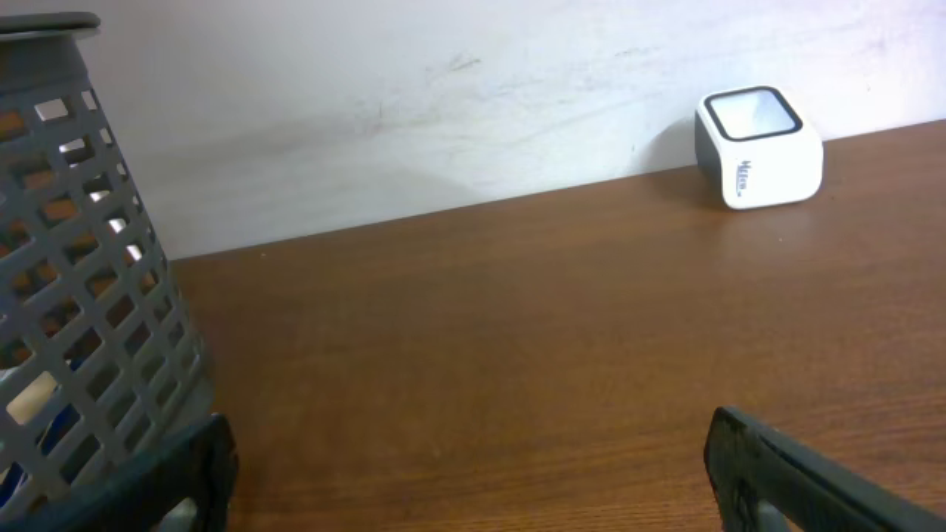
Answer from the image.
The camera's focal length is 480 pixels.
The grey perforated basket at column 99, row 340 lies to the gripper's left.
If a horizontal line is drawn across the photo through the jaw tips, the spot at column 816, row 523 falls below it.
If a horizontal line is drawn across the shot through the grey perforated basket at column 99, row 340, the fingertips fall below it.
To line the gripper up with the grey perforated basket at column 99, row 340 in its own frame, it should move 22.6 cm to the left and 9.4 cm down.
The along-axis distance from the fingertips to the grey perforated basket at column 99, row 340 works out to 16.6 cm.
